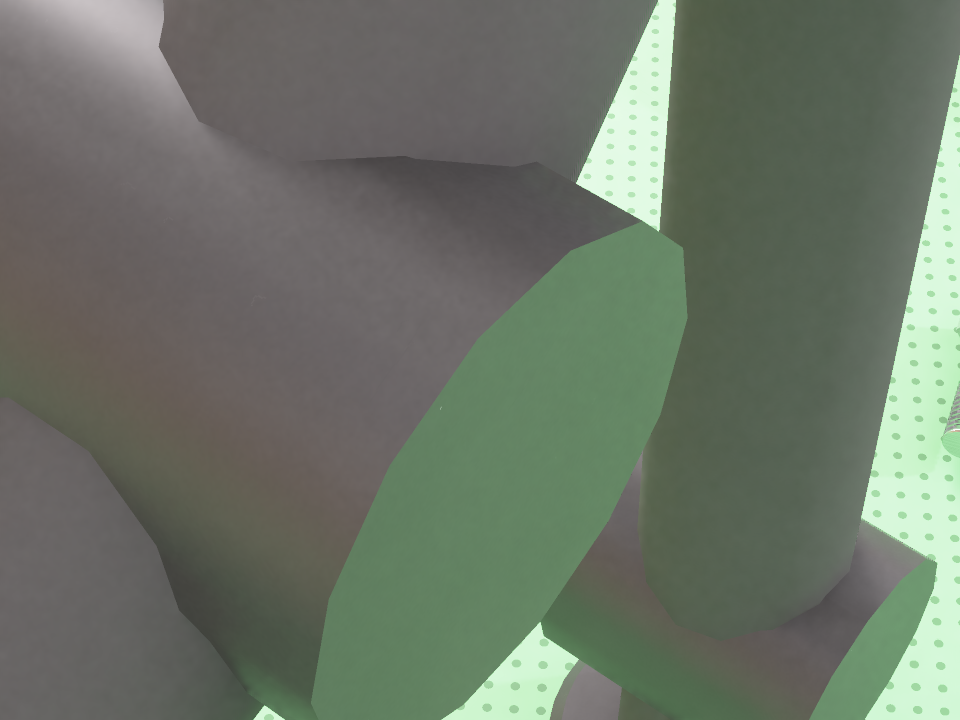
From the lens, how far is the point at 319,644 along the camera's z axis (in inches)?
10.26

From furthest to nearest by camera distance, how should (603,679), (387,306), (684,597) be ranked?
1. (603,679)
2. (684,597)
3. (387,306)

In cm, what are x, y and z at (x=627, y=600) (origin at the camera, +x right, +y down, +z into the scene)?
(4.1, 6.6, 62.5)

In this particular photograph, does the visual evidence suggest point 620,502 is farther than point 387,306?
Yes

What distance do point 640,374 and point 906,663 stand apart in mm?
493

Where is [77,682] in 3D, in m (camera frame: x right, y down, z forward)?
(-0.048, 0.038, 0.271)

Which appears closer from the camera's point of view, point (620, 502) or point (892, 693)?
point (620, 502)

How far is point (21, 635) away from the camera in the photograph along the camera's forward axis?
0.885 ft

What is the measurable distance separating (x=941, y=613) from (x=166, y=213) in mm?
561

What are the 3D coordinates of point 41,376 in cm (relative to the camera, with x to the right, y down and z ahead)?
(-5.3, 0.2, 27.3)

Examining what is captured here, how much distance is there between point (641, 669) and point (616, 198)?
31.7cm

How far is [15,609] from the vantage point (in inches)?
10.62

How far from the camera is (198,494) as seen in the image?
26.3cm

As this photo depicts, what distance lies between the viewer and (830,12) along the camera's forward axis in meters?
0.430

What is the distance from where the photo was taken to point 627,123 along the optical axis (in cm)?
93.8

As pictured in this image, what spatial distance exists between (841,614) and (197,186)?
0.369 m

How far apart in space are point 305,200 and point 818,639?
366 mm

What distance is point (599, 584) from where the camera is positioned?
62.9 centimetres

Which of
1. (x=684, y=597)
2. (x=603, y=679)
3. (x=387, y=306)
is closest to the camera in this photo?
(x=387, y=306)

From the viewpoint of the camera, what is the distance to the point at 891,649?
0.649 meters

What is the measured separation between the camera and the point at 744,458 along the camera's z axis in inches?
21.49

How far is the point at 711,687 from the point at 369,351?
0.380 metres
